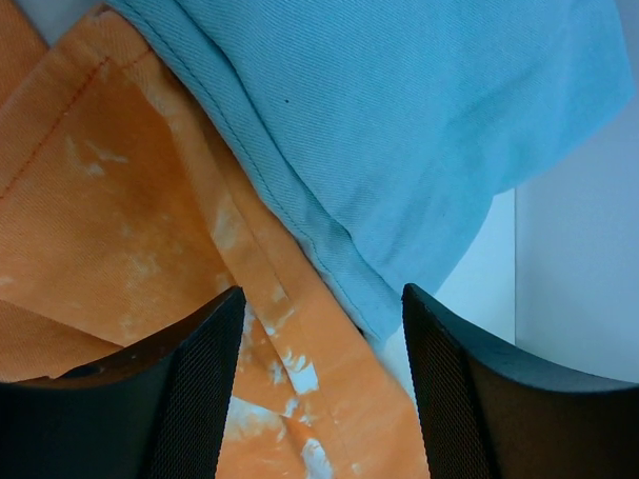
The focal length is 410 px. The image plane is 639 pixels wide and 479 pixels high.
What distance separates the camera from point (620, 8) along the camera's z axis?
0.299 metres

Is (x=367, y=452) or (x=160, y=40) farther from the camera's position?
(x=367, y=452)

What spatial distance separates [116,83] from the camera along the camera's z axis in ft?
0.482

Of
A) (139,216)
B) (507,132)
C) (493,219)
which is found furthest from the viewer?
(493,219)

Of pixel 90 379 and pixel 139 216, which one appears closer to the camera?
pixel 90 379

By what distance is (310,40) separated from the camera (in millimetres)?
171

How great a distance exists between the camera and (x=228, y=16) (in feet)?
0.462

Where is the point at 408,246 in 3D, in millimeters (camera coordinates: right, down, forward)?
(59, 5, 274)

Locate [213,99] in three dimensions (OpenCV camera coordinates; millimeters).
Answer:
(-38, -51, 149)

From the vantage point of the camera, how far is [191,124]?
148 millimetres

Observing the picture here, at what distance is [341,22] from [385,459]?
1.246 feet

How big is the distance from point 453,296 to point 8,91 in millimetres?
393

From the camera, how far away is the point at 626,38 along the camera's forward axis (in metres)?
0.307

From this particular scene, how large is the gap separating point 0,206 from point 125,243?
0.140 feet

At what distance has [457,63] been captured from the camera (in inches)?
9.43

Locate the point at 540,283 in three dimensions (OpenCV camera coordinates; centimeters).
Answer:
(29.8, 6.0, 55.1)

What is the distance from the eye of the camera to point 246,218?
0.179 m

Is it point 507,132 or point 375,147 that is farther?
point 507,132

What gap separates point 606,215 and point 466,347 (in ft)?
1.387

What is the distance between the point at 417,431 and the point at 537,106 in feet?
1.045

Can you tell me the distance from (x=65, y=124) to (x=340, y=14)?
0.384 feet

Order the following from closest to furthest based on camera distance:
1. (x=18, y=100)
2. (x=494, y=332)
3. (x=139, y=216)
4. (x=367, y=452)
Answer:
1. (x=18, y=100)
2. (x=139, y=216)
3. (x=367, y=452)
4. (x=494, y=332)

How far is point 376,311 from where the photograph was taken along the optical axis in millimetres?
281
